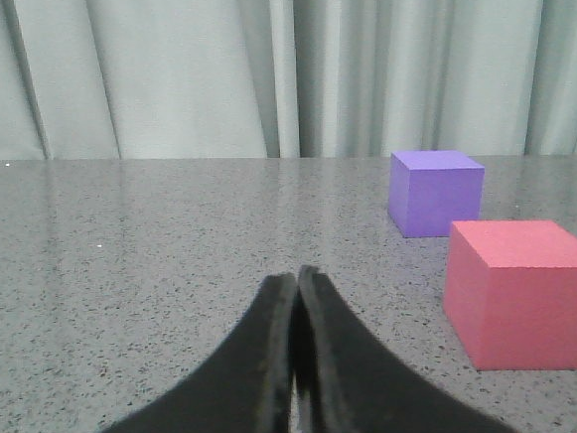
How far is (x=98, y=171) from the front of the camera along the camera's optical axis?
0.601m

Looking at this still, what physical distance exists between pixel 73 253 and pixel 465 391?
0.298 metres

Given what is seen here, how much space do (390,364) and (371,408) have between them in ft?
0.043

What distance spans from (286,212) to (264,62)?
25.9cm

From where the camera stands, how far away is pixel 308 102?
0.662m

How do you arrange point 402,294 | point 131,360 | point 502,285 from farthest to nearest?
point 402,294 > point 131,360 > point 502,285

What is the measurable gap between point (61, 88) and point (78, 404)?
1.597 ft

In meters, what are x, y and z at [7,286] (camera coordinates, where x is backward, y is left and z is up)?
(-0.342, 0.193, -0.048)

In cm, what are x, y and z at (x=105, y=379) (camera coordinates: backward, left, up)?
(-25.1, 9.1, -8.1)

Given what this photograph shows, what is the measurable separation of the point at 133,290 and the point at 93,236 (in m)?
0.109

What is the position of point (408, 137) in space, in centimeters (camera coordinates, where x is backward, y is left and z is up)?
(-66.0, -16.4, 10.8)

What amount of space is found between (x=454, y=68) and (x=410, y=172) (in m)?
0.337

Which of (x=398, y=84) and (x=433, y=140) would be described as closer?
(x=398, y=84)

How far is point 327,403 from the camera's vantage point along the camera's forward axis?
0.221ft

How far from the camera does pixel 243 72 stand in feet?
2.026

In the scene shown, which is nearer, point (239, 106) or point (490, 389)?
point (490, 389)

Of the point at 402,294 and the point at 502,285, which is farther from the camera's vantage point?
the point at 402,294

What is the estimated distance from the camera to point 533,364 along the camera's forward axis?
25.1 cm

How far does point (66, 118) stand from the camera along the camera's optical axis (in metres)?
0.628

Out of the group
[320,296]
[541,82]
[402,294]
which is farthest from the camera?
[541,82]

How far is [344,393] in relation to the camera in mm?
66

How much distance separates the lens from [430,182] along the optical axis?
0.390 metres

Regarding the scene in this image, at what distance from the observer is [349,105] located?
66.1cm
